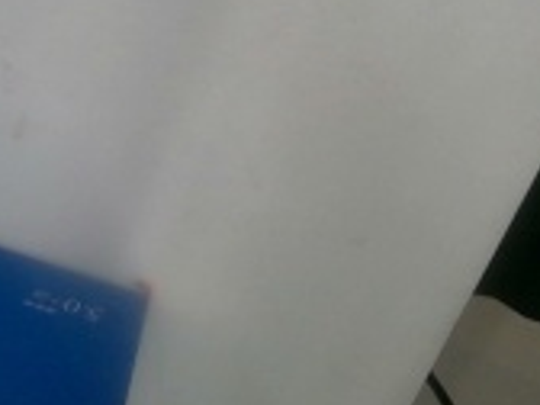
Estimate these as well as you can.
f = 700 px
In camera coordinates, pixel (171, 159) has a depth of 30.6 cm.
Of pixel (509, 162) and pixel (8, 4), the shallower in depth is pixel (8, 4).
The camera's distance to pixel (284, 396) comes out to 36.0 cm.
